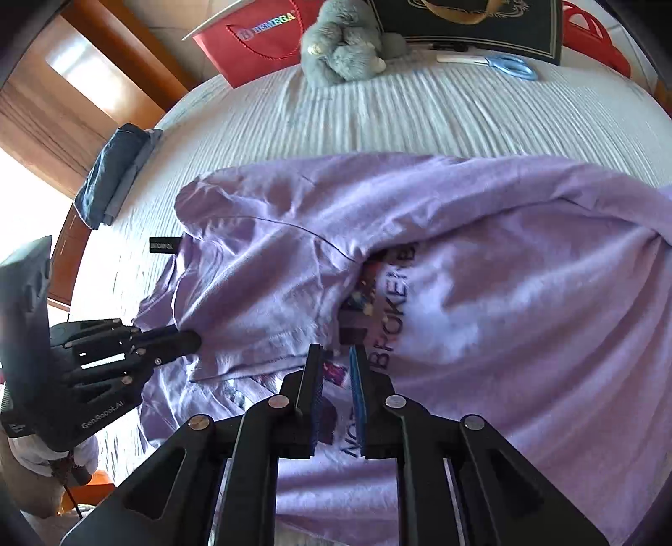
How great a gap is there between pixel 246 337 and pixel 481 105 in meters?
0.273

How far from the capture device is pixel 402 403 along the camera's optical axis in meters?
0.074

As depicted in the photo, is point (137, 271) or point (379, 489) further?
point (137, 271)

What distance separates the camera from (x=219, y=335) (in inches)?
6.27

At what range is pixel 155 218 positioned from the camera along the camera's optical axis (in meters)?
0.283

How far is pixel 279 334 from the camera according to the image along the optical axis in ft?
0.465

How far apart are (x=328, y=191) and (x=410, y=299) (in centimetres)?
9.1

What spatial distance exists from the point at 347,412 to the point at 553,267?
13.8cm

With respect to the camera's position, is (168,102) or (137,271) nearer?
(137,271)

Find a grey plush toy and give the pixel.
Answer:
(343, 45)

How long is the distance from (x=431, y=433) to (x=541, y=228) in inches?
5.14

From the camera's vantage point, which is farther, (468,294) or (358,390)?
(468,294)

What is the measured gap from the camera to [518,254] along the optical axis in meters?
0.116

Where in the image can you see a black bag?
(483, 20)

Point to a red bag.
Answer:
[252, 45]

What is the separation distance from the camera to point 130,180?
0.383m

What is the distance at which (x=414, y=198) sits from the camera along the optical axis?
138 mm

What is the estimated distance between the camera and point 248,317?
15.4 cm

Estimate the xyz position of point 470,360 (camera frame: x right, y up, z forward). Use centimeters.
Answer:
(6.4, -3.7, 10.6)

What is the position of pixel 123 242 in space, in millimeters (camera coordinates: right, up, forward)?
(-343, 66, 313)
